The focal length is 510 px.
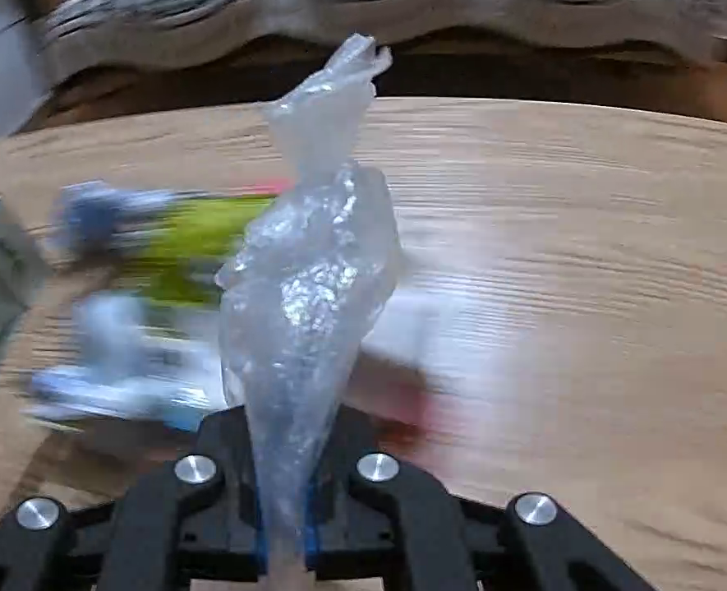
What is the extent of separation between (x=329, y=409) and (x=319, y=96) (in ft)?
0.27

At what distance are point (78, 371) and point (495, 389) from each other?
0.742 feet

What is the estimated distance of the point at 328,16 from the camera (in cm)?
89.6

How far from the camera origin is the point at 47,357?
29.1cm

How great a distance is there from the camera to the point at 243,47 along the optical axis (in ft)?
3.13

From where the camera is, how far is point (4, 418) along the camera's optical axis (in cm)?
25.7

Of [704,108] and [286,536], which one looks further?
[704,108]

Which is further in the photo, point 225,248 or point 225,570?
point 225,248

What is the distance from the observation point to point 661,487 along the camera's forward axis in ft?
0.70

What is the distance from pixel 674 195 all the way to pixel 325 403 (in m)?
0.38

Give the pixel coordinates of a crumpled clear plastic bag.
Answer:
[311,287]

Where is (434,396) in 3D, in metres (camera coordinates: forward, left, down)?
(0.264, -0.038, 0.054)

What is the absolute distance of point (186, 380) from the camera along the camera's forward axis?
22.4 centimetres

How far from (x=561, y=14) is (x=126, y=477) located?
1.04 meters

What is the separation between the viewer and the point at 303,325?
10.6 centimetres

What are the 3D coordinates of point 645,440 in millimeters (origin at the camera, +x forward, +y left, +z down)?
(233, -153, 79)

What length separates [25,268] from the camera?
0.21m

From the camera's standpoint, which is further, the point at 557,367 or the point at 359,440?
the point at 557,367
